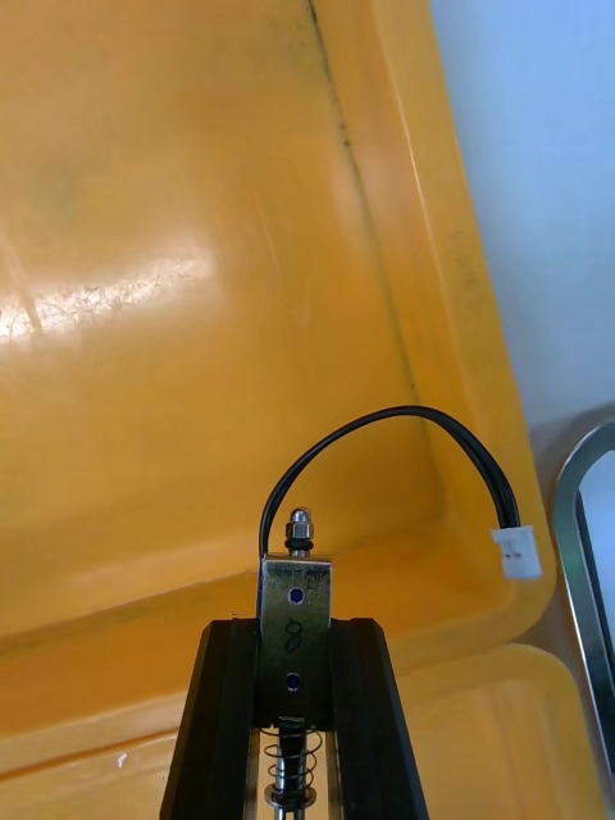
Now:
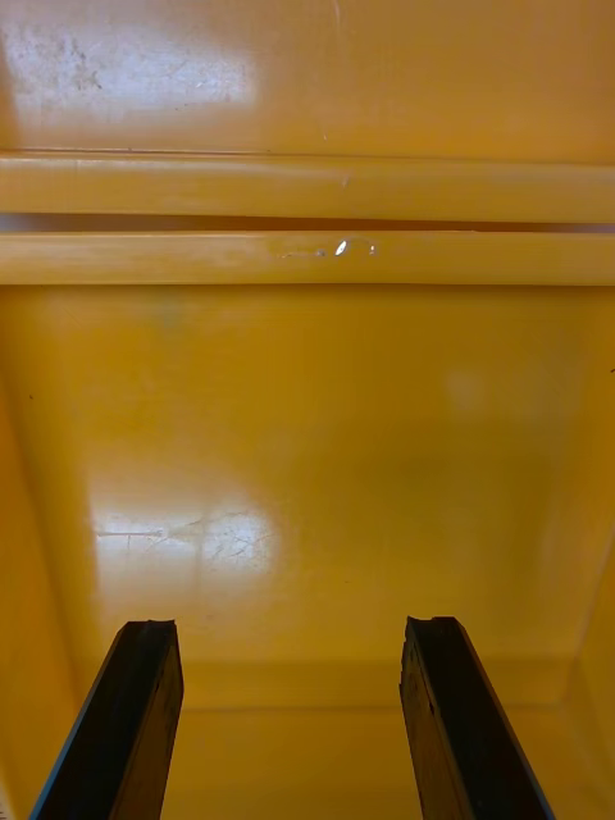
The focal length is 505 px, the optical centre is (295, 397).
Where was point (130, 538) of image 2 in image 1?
out of view
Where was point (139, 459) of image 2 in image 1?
out of view
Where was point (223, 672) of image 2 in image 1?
out of view
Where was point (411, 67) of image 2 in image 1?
[180, 534]
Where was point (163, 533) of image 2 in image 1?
out of view
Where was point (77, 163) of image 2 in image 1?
out of view
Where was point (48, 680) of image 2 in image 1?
out of view
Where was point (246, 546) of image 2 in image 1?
out of view
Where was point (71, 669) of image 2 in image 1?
out of view
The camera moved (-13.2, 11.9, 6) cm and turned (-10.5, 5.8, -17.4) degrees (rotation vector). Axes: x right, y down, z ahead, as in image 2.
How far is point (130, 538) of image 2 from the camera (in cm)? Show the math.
Match in image 1: out of view, so can't triangulate
Depth by eye ≈ 25.4 cm
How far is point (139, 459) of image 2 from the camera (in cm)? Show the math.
Match in image 1: out of view, so can't triangulate
Depth by eye ≈ 23.8 cm
